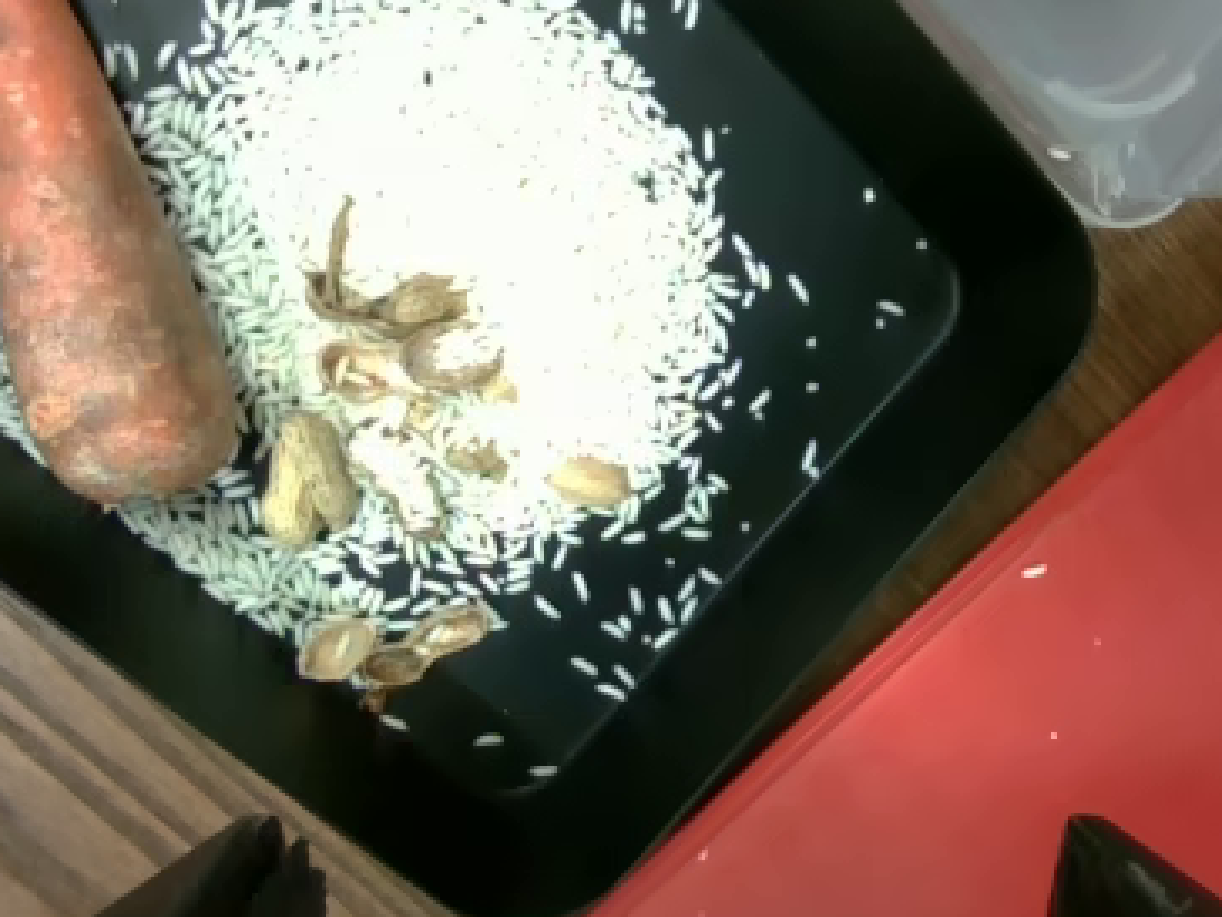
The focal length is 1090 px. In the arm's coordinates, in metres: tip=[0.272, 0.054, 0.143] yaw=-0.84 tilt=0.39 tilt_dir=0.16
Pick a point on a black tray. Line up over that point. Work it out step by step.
Black tray: pixel (505, 848)
Spot straight below the gripper: (526, 551)
Gap right in the image ≈ -0.006 m
Gap up in the image ≈ -0.063 m
Image right, in the arm's axes = (cos(yaw), sin(yaw)) = (cos(-0.84), sin(-0.84)) = (0.667, -0.745)
Image up, in the arm's axes = (-sin(yaw), cos(yaw)) = (0.745, 0.667)
Move = gap right × image right + gap up × image up = -0.006 × (0.667, -0.745) + (-0.063) × (0.745, 0.667) = (-0.051, -0.038) m
New position = tip + move = (0.272, 0.054) + (-0.051, -0.038) = (0.221, 0.016) m
Distance to move = √((-0.051)² + (-0.038)²) = 0.064 m
Already lined up (within 0.02 m)? 0.064 ≥ 0.02, so no
